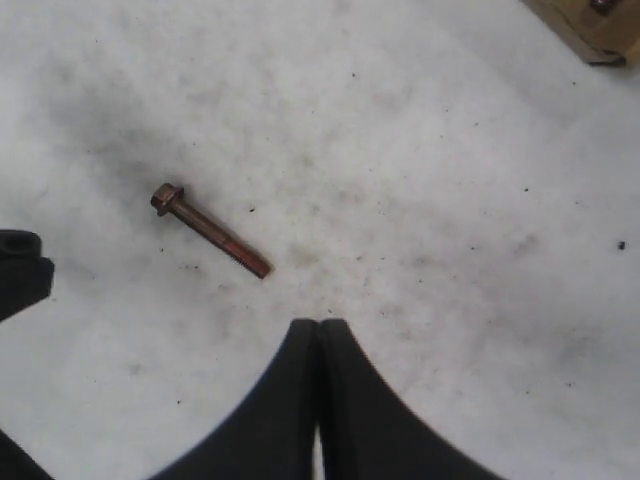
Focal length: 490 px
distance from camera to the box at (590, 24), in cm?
19.8 cm
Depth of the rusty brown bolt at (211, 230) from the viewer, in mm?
274 mm
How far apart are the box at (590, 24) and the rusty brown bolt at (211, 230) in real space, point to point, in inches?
8.0 in
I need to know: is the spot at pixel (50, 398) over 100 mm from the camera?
yes
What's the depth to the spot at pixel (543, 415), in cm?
26.6 cm
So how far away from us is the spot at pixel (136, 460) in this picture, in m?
0.332 m
